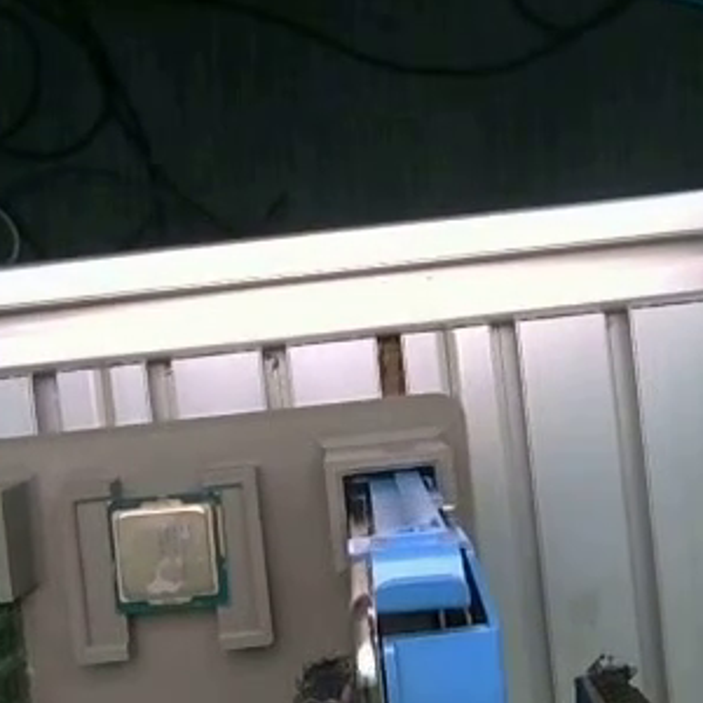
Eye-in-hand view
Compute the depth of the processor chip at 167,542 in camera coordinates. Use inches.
12 in
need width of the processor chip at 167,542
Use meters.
0.03 m
